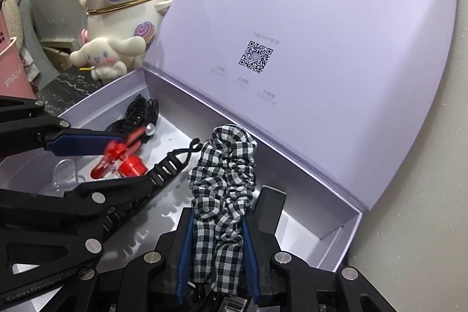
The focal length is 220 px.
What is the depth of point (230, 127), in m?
0.129
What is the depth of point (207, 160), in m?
0.122
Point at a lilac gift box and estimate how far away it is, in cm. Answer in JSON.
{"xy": [307, 30], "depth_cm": 11.5}
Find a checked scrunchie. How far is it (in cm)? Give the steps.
Location: (222, 184)
Edge pixels: (192, 202), (245, 212)
Apparent size = √((245 - 192)² + (212 - 202)²) = 54 px
Physical size ≈ 2.8 cm
Depth = focal length × physical size / apparent size = 220 × 2.8 / 54 = 11.4 cm
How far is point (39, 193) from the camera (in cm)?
17.0
